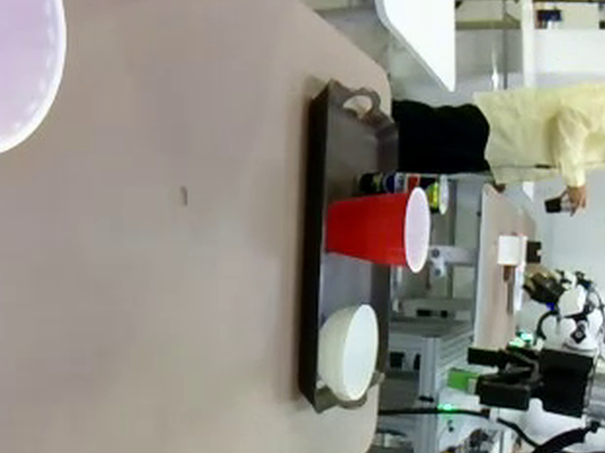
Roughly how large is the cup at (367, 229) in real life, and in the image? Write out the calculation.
True size: about 12.8 cm
Edge pixels: (326, 229), (430, 229)
Apparent size = 430 - 326 = 104 px
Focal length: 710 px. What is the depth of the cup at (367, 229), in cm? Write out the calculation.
Distance from the camera = focal length * true size / apparent size = 710 * 12.8 / 104 = 87.4 cm
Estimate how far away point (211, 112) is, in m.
0.60
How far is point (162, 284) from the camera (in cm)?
55.4
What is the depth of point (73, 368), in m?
0.47
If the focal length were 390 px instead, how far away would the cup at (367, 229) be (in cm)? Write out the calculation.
Distance from the camera = focal length * true size / apparent size = 390 * 12.8 / 104 = 48.0 cm
